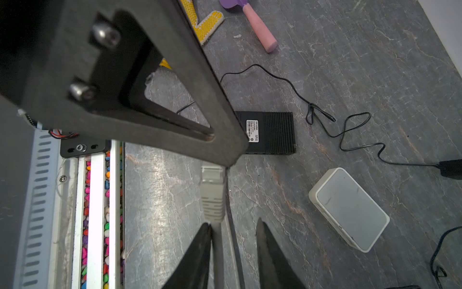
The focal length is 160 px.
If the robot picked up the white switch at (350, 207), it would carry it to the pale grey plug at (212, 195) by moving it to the left in the frame.
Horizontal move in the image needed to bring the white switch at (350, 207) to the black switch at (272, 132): left.
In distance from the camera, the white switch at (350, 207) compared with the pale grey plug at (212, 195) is farther.
